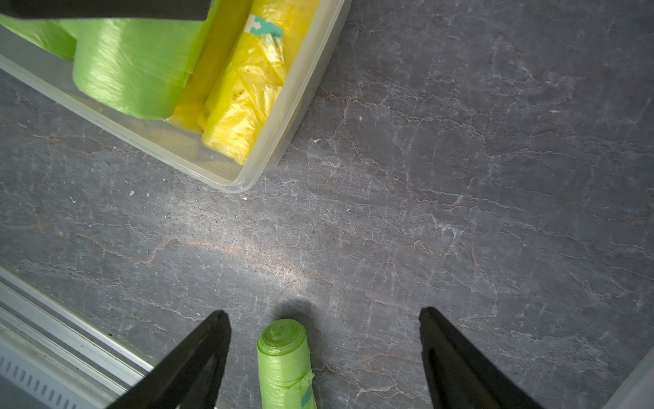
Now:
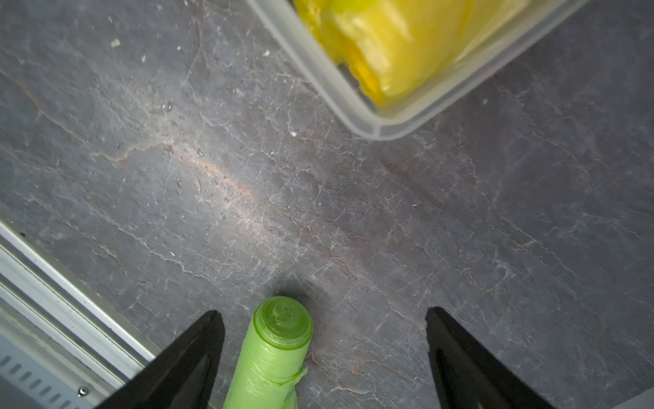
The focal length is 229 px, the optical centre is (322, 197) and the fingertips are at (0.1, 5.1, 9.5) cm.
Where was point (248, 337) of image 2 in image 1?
[258, 359]
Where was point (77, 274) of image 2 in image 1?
[145, 352]
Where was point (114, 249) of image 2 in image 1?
[162, 324]
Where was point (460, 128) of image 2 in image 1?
[352, 143]
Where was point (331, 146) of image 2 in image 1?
[271, 195]
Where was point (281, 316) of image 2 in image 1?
[276, 332]
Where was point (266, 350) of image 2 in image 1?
[269, 361]
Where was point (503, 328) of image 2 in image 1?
[483, 282]
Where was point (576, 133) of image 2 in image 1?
[443, 104]
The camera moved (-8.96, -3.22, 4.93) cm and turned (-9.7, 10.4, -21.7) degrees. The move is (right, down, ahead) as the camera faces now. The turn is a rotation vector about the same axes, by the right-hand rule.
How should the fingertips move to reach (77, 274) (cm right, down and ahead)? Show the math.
In image 1: (145, 352)
Lens distortion: small, but non-square pixels can throw off triangulation
Estimated depth ≈ 19.7 cm
Right of the camera ≈ -21.1 cm
Down from the camera ≈ 6.2 cm
From the fingertips = (right, down, depth) - fingertips = (-21.1, 6.2, 19.7) - (0.1, 5.1, 9.5) = (-21.2, 1.1, 10.2) cm
Between the fingers? no
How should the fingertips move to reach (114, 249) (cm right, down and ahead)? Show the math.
In image 1: (162, 324)
Lens distortion: small, but non-square pixels can throw off triangulation
Estimated depth ≈ 19.2 cm
Right of the camera ≈ -17.4 cm
Down from the camera ≈ 4.0 cm
From the fingertips = (right, down, depth) - fingertips = (-17.4, 4.0, 19.2) - (0.1, 5.1, 9.5) = (-17.5, -1.1, 9.7) cm
Between the fingers? no
